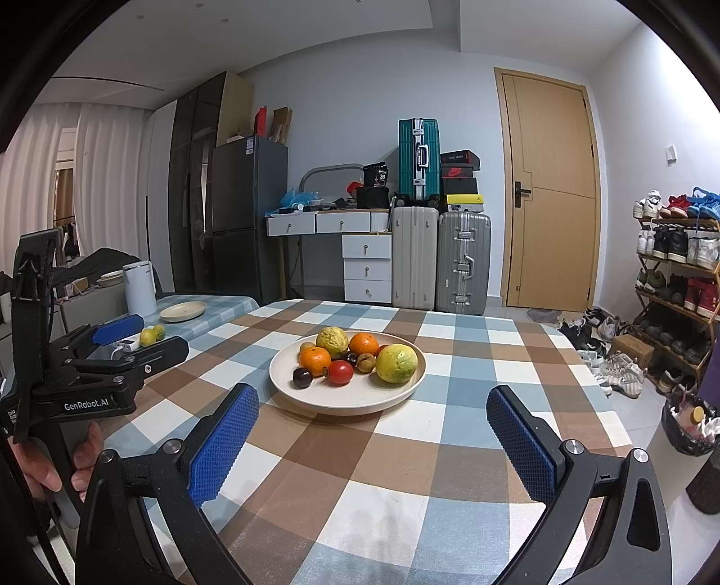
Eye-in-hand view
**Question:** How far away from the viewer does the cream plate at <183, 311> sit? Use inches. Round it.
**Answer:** roughly 33in

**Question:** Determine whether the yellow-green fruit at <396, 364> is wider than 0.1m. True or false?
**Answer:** false

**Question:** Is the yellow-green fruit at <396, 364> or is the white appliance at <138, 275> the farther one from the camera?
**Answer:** the white appliance

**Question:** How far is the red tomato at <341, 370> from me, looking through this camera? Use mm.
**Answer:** roughly 322mm

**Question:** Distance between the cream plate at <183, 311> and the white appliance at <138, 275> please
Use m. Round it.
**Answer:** roughly 0.30m

